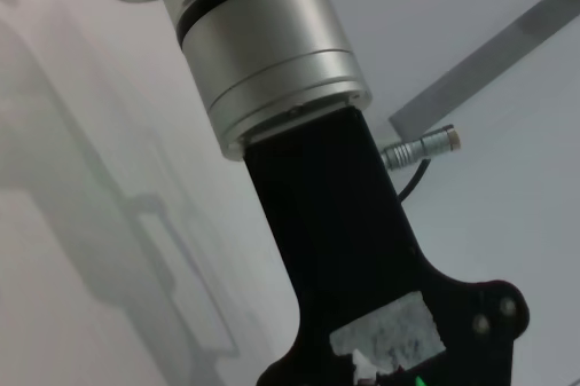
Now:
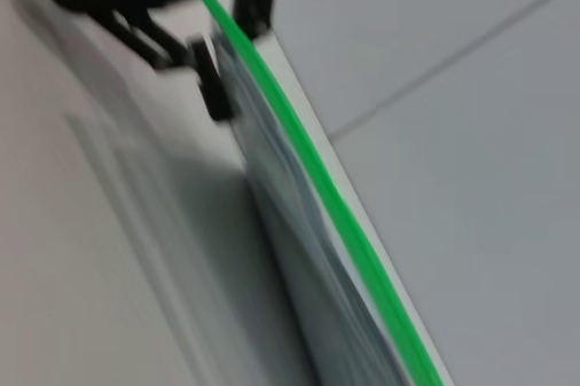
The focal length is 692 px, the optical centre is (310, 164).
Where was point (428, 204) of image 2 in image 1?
out of view
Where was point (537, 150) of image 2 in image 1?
out of view
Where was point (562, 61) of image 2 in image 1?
out of view
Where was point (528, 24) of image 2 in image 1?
out of view
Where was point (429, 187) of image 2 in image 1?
out of view
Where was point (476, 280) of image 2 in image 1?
out of view
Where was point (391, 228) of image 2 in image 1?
out of view
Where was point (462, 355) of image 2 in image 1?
out of view
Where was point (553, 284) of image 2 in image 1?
out of view
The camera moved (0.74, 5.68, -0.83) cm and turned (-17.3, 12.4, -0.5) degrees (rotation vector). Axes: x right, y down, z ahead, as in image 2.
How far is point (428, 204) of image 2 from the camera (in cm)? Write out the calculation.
In image 1: out of view, so can't triangulate
Depth ≈ 63.3 cm
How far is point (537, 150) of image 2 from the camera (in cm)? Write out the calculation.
In image 1: out of view, so can't triangulate
Depth ≈ 59.7 cm
